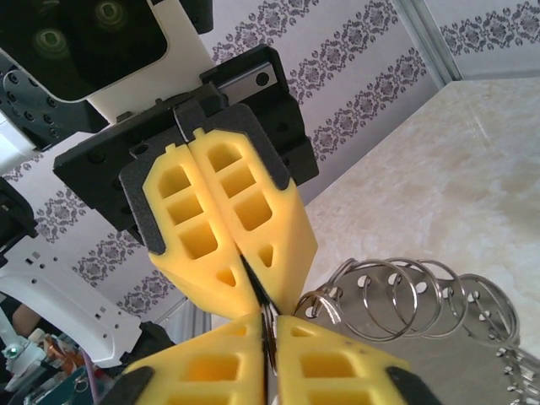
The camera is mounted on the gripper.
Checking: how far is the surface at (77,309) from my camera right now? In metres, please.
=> Approx. 0.409 m
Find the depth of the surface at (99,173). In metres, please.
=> Approx. 0.132 m
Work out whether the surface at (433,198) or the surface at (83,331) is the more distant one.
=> The surface at (433,198)
